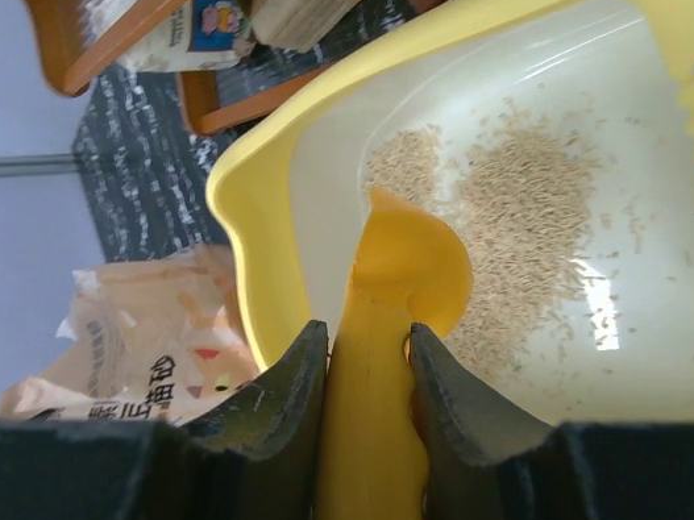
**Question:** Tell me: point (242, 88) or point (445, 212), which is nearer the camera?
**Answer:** Point (445, 212)

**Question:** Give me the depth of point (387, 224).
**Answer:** ~7.5 inches

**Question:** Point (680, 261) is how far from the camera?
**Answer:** ~10.7 inches

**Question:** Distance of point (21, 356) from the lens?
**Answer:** ~37.4 inches

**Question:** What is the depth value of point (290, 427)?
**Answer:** ~3.1 inches

